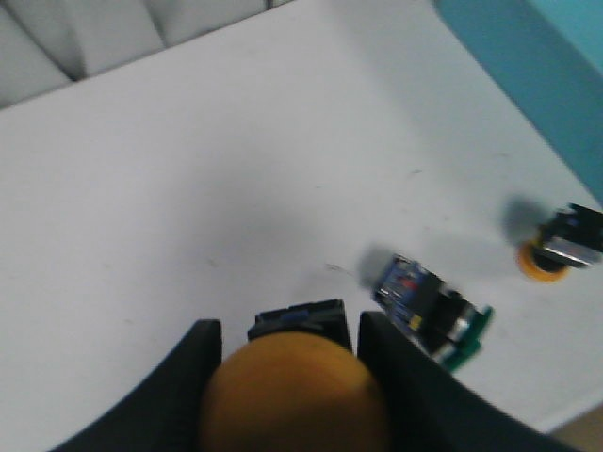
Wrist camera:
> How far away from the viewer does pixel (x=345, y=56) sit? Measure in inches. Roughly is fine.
19 in
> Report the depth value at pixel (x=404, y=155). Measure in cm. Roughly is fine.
43 cm
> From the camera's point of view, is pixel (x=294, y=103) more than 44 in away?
no
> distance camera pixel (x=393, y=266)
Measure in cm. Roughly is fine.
33 cm
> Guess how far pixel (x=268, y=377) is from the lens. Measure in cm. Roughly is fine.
8 cm
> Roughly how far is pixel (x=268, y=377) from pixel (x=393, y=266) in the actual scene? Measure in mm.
260 mm
